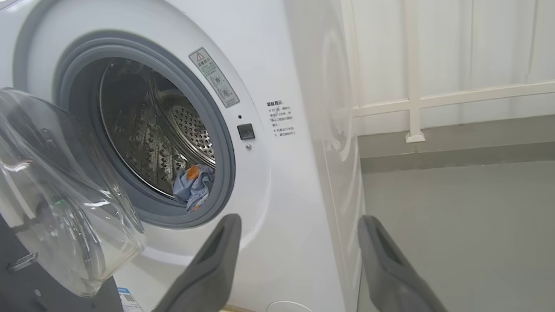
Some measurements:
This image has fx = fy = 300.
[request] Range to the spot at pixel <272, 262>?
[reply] 50cm.
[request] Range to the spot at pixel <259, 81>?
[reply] 38cm.
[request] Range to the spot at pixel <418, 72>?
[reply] 119cm.
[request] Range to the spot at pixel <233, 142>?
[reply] 45cm.
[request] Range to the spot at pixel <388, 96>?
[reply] 129cm.
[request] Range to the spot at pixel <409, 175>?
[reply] 115cm.
